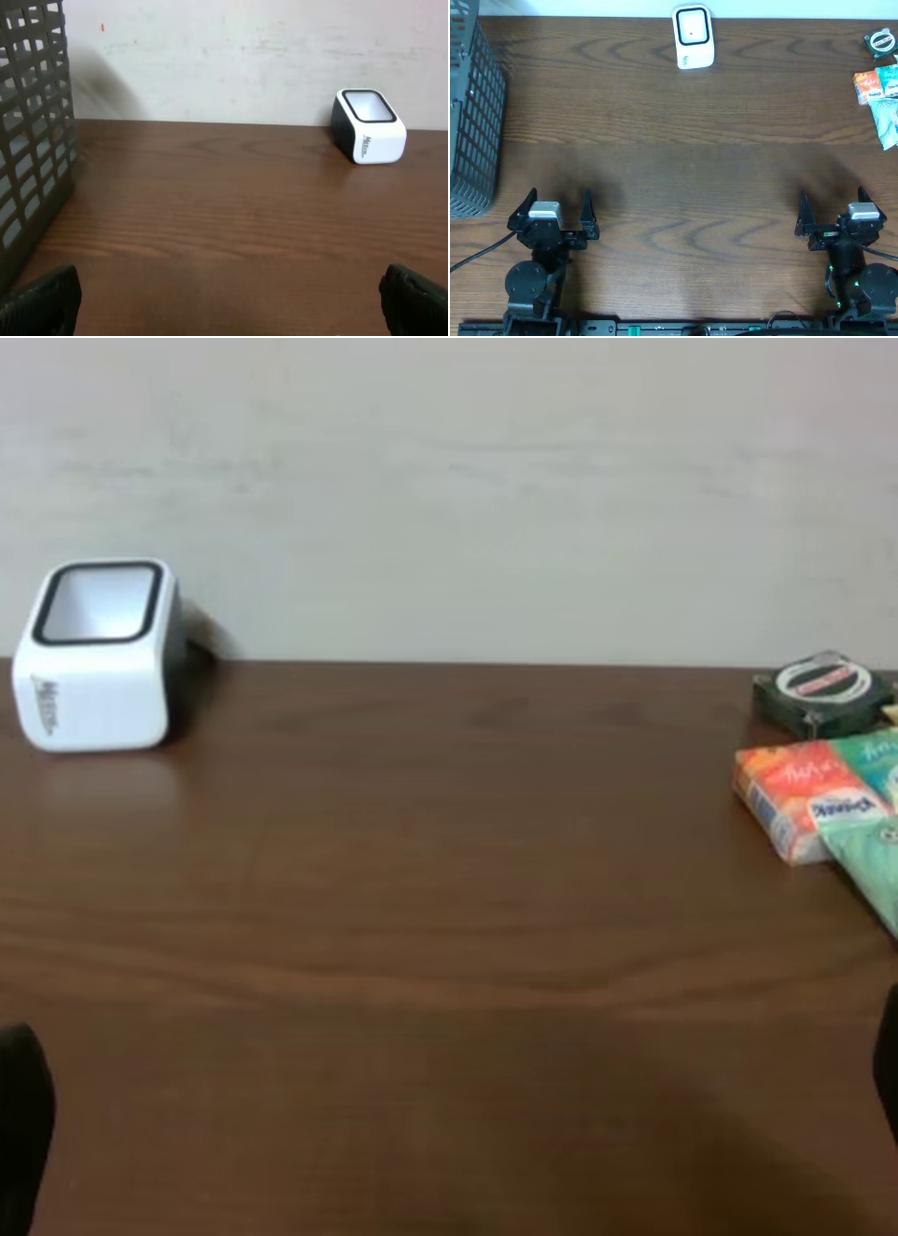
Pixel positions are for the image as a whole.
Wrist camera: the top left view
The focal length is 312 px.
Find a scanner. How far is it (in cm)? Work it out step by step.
Pixel: (368, 128)
Endpoints: (329, 126), (404, 126)
Apparent span = 404 - 329 = 75 px
True span ≈ 11.9 cm
Distance = focal length × true span / apparent span = 312 × 11.9 / 75 = 49.5 cm
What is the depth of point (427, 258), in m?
0.33
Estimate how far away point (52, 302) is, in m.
0.08
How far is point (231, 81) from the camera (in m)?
0.57
